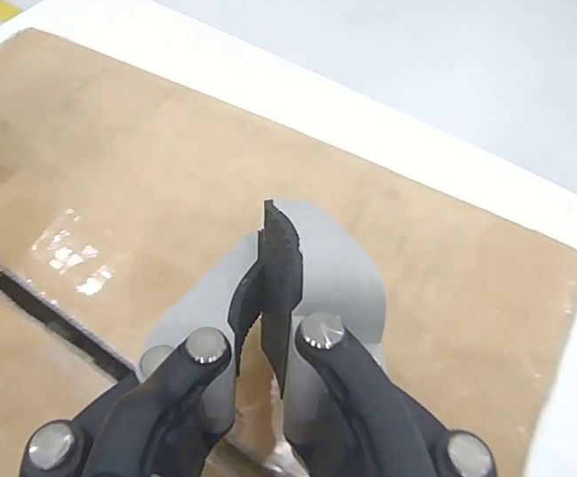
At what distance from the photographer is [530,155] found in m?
1.16

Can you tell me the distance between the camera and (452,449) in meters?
0.07

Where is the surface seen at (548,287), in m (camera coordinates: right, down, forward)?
(0.087, 0.017, 0.145)

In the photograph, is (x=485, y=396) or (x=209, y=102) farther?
(x=209, y=102)

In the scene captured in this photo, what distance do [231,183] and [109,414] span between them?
4.47 inches

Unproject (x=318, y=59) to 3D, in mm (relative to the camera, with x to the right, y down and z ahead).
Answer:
(85, -587, 1390)

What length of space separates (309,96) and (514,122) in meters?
1.03

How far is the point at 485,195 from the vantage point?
0.36 metres

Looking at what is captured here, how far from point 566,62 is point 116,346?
5.422ft

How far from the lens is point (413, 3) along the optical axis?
5.041 ft

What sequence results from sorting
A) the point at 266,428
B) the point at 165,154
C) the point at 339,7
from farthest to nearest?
the point at 339,7 → the point at 165,154 → the point at 266,428

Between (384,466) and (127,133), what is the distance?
0.573 ft

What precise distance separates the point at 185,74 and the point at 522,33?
1.43 meters

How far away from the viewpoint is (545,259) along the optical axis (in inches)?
5.95

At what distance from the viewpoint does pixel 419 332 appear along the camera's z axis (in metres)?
0.14

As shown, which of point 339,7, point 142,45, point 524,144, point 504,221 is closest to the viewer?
point 504,221

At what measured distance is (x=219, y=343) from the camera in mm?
84

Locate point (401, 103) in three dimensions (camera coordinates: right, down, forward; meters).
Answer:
(0.325, -0.401, 1.272)

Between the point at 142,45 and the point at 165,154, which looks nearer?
the point at 165,154

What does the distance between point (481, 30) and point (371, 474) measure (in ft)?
5.56

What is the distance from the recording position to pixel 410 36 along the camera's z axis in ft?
4.71

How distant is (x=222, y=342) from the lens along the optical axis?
0.277 feet

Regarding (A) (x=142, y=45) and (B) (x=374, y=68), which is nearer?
(A) (x=142, y=45)
